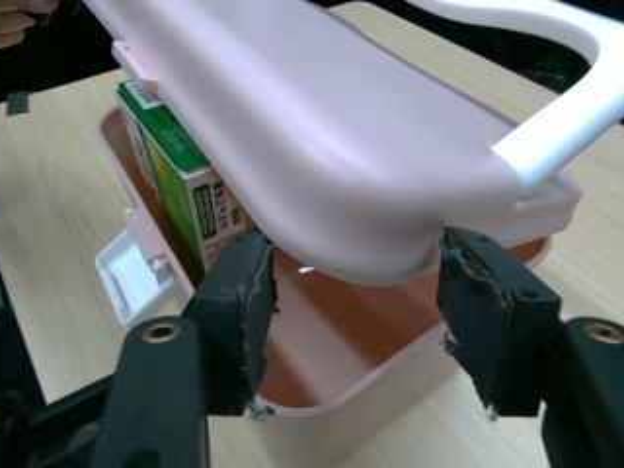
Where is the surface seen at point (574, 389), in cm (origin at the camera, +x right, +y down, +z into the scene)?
(3.8, 2.2, 6.0)

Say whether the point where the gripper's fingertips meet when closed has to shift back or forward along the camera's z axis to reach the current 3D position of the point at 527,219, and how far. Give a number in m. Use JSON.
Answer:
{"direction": "forward", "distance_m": 0.044}

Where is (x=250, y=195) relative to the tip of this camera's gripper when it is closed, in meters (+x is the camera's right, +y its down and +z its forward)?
(-0.030, -0.018, 0.020)

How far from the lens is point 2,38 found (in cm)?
25.2

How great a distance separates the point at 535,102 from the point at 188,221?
1.512 feet

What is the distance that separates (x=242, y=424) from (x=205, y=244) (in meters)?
0.12

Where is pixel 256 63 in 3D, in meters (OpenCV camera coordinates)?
(-0.019, -0.059, 0.147)

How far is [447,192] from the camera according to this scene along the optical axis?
0.354 feet

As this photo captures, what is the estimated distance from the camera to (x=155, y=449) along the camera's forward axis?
4.8 cm

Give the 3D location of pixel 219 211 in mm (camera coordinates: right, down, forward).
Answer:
(-46, -11, 213)

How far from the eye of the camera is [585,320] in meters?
0.07

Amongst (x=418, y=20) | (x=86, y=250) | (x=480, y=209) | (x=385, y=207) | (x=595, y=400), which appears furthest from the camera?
(x=418, y=20)

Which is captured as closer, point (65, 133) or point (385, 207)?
point (385, 207)

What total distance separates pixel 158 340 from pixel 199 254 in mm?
167

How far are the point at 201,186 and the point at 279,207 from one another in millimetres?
88

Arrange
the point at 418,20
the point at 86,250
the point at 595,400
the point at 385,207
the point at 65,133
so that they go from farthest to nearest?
the point at 418,20
the point at 65,133
the point at 86,250
the point at 385,207
the point at 595,400

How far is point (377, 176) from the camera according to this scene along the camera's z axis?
99 mm

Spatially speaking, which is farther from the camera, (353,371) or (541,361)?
(353,371)

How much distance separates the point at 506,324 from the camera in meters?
0.07

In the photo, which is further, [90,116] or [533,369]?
[90,116]

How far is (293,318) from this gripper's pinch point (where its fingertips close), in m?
0.20

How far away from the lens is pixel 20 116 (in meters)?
0.46

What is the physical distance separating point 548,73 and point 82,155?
1.92 meters

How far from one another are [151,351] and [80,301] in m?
0.29

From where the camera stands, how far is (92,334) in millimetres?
294

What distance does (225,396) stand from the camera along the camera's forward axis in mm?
77

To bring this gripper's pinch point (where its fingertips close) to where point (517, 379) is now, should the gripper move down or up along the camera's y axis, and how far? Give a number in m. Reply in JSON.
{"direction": "down", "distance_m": 0.019}
